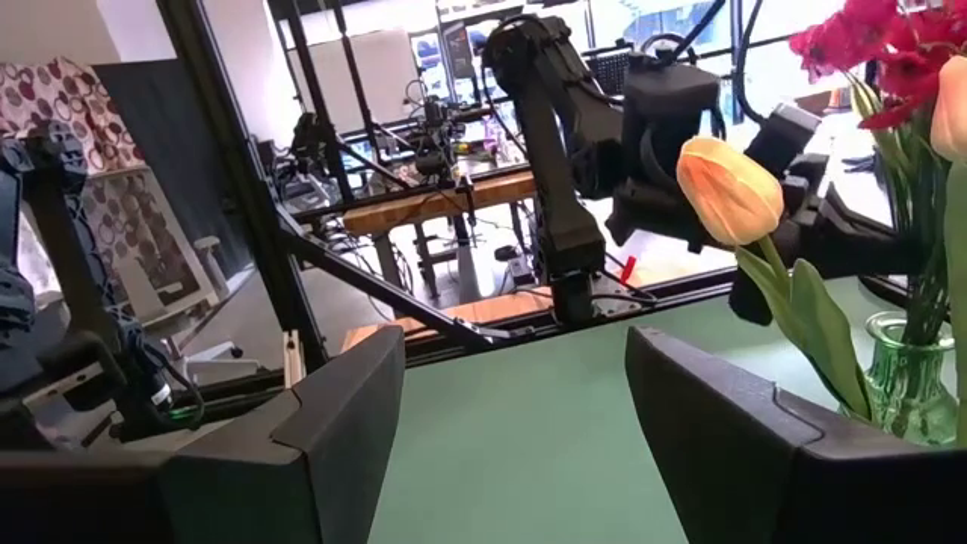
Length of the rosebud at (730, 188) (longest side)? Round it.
5 centimeters
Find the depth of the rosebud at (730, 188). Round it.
19 centimeters
